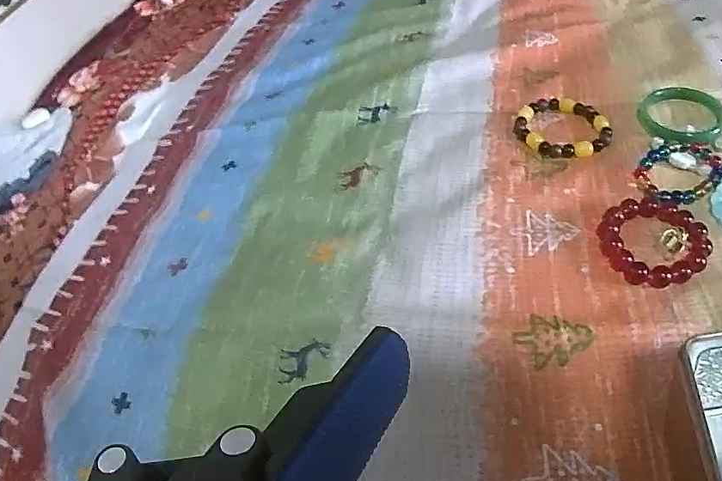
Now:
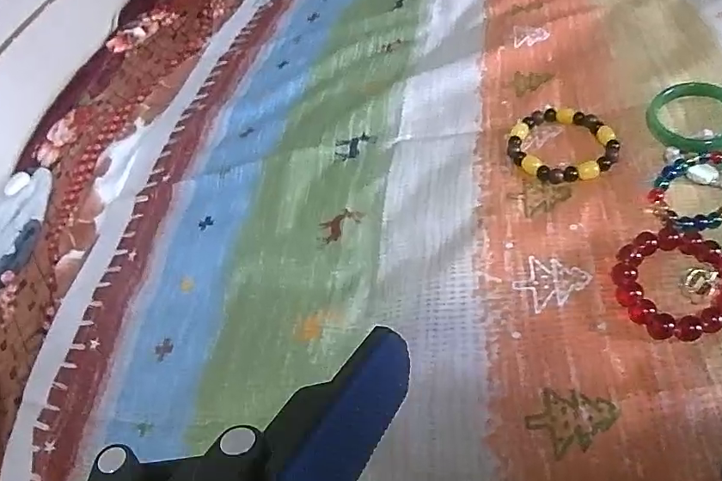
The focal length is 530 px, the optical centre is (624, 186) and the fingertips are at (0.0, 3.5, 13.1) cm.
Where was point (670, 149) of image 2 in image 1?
[656, 139]
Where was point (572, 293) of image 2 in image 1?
[562, 242]
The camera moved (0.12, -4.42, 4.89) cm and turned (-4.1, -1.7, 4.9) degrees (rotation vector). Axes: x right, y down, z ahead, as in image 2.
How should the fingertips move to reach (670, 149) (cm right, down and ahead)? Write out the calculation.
In image 1: (656, 139)
Lens distortion: small
Without the rotation = (656, 139) rotated by (4.1, 1.7, -4.9) degrees = (666, 97)
Parallax in y = 97 − 149 = -52 px
Pixels from centre = 97 − 186 = -89 px
Depth = (focal length × move down − pixels from centre × move ahead) ÷ parallax = (530 × (-4.42) − (-89) × 4.89) ÷ (-52) = (-2342.6 − (-435.21)) ÷ (-52) = -1907.39 ÷ (-52) = 36.7 cm
Right of the camera = (x − centre x) × depth ÷ focal length = (670 − 624) × 36.7 ÷ 530 = 3.2 cm
Down from the camera = (y − centre y) × depth ÷ focal length = (149 − 186) × 36.7 ÷ 530 = -2.6 cm
From the fingertips = (right, down, depth) − fingertips = (3.2, -2.6, 36.7) − (0.0, 3.5, 13.1) = (3.2, -6.1, 23.6) cm
Between the fingers? no
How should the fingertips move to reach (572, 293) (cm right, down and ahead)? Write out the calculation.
In image 1: (562, 242)
Lens distortion: small
Without the rotation = (562, 242) rotated by (4.1, 1.7, -4.9) degrees = (582, 208)
Parallax in y = 208 − 293 = -85 px
Pixels from centre = 208 − 186 = 22 px
Depth = (focal length × move down − pixels from centre × move ahead) ÷ parallax = (530 × (-4.42) − 22 × 4.89) ÷ (-85) = (-2342.6 − 107.58) ÷ (-85) = -2450.18 ÷ (-85) = 28.8 cm
Right of the camera = (x − centre x) × depth ÷ focal length = (572 − 624) × 28.8 ÷ 530 = -2.8 cm
Down from the camera = (y − centre y) × depth ÷ focal length = (293 − 186) × 28.8 ÷ 530 = 5.8 cm
From the fingertips = (right, down, depth) − fingertips = (-2.8, 5.8, 28.8) − (0.0, 3.5, 13.1) = (-2.8, 2.3, 15.7) cm
Between the fingers? no
